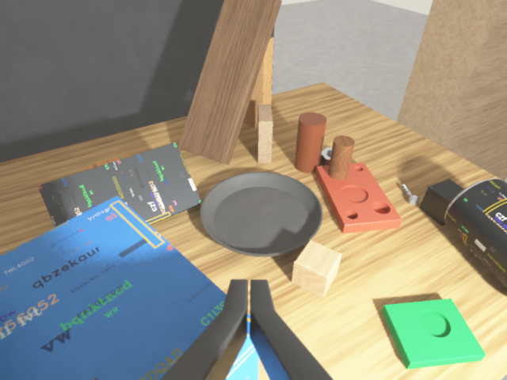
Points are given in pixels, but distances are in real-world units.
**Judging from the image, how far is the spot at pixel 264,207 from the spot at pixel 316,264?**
123 mm

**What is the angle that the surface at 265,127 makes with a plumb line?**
0°

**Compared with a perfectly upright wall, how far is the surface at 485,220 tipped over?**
32°

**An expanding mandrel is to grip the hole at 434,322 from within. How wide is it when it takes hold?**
27 mm

